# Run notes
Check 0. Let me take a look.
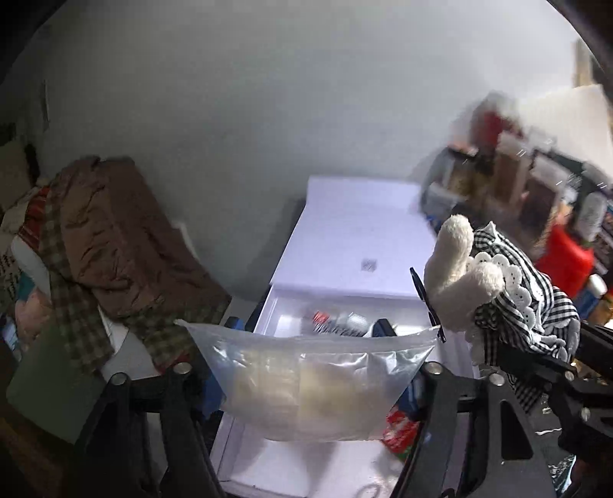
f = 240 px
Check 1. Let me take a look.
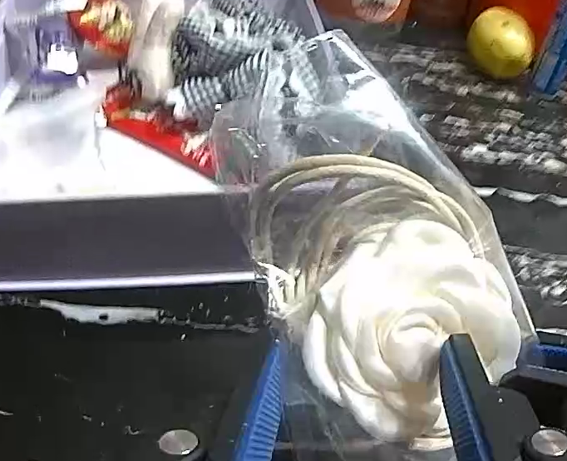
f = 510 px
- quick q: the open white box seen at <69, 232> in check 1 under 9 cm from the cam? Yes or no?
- No
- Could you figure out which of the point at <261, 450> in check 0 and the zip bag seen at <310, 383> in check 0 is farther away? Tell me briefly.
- I'd go with the point at <261, 450> in check 0.
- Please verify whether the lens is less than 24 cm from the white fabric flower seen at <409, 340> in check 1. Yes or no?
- Yes
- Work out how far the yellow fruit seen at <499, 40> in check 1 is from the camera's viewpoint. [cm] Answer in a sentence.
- The camera is 35.2 cm from the yellow fruit seen at <499, 40> in check 1.
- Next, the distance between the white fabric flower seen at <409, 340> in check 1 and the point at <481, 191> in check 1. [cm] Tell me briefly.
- They're about 20.7 cm apart.
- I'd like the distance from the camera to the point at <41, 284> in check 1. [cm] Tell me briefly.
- 22.5 cm from the camera.
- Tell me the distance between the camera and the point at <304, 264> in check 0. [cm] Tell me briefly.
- About 29.3 cm.
